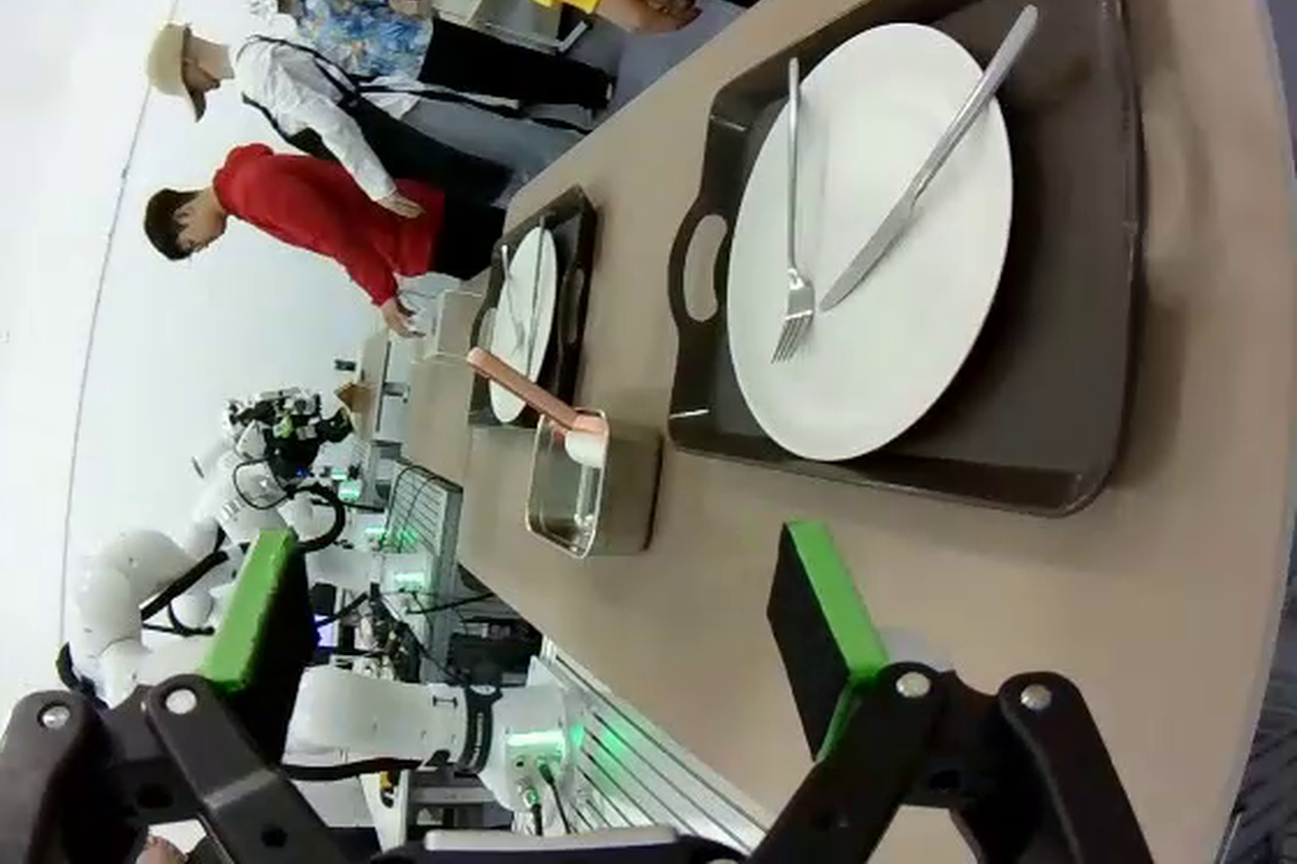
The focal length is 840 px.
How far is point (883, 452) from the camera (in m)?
0.439
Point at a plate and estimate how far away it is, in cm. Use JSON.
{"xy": [876, 360], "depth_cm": 43.7}
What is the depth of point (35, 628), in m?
3.705
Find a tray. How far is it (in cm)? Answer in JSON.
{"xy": [1022, 434], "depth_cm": 34.7}
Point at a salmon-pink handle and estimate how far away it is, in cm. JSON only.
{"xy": [480, 360], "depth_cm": 70.7}
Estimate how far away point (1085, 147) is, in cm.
33.4
